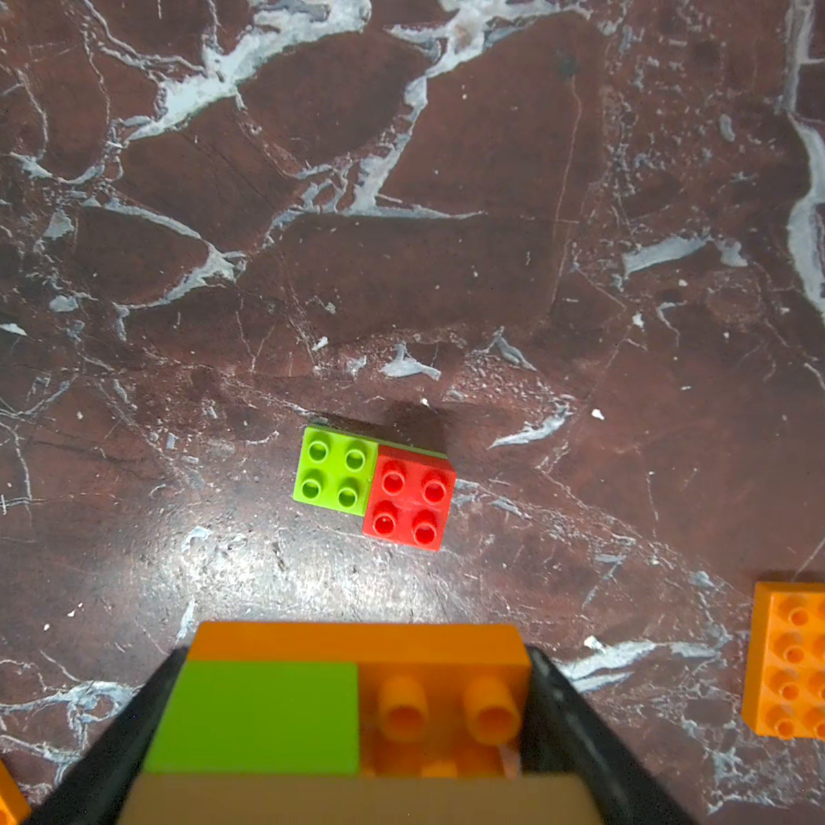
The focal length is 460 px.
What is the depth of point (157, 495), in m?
0.219
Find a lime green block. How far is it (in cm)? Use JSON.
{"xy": [251, 717], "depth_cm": 7.4}
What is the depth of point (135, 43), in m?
0.195
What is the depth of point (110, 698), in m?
0.234
